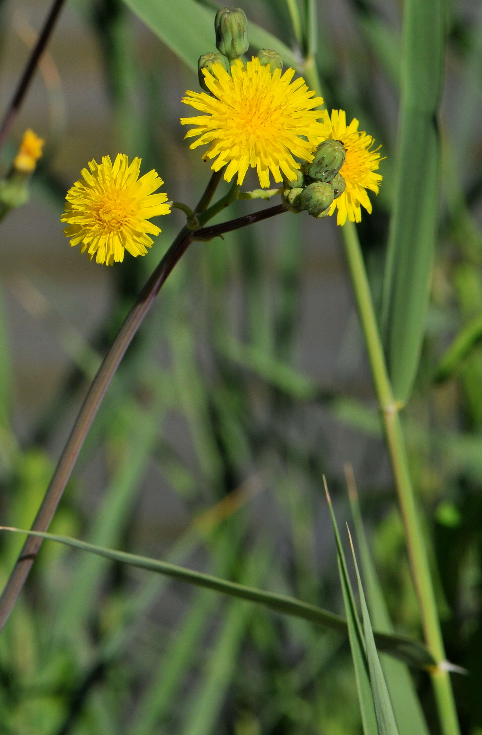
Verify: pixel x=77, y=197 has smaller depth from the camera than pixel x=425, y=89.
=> Yes
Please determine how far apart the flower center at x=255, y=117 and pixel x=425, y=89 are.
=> 13 cm
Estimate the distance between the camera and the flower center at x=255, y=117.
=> 23 cm
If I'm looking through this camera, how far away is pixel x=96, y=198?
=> 22 cm
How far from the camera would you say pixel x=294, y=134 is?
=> 23 cm
